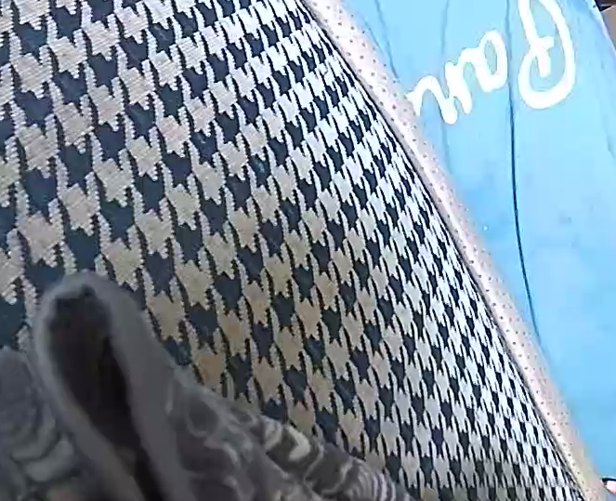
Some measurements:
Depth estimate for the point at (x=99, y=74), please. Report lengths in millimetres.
254 mm.
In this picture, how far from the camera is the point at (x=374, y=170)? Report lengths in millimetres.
408 mm.
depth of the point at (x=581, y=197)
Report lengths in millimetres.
508 mm.
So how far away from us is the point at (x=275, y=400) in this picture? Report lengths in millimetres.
267 mm.
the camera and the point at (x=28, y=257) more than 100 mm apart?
Yep.
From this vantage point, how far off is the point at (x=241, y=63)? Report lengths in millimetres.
334 mm.
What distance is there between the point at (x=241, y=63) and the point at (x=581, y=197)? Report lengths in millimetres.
302 mm.
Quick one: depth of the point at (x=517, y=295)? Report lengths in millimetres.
540 mm.
